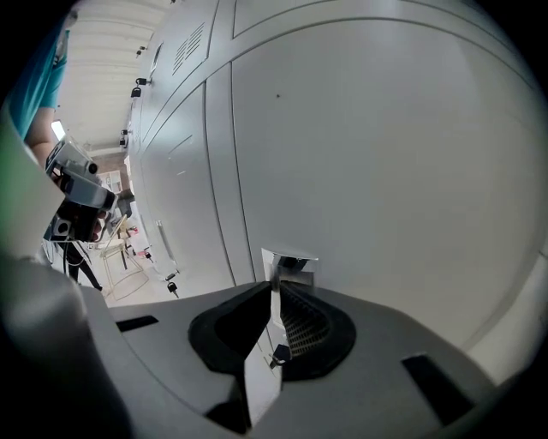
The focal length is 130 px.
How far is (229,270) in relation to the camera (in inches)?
5.03

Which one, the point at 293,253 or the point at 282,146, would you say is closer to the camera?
the point at 282,146

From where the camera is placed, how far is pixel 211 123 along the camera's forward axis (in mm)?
83

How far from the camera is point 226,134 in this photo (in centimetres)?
8.1

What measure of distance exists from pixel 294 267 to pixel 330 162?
80 millimetres

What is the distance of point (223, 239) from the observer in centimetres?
11.8

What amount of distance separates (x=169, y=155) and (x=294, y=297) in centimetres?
20.3

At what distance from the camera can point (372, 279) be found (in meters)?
0.064

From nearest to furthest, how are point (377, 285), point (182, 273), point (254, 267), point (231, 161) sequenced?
point (377, 285)
point (231, 161)
point (254, 267)
point (182, 273)

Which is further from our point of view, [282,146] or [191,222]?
[191,222]

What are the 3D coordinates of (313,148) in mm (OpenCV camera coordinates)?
(19, -36, 60)

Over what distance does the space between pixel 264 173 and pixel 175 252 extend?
0.231 meters

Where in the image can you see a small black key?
(279,351)

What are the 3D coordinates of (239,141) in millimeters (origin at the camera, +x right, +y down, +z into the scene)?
(-25, -53, 79)

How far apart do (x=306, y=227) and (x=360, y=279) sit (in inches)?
2.37

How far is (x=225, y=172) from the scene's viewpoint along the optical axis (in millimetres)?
93

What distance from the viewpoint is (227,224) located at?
108mm

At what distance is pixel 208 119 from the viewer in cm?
8.3
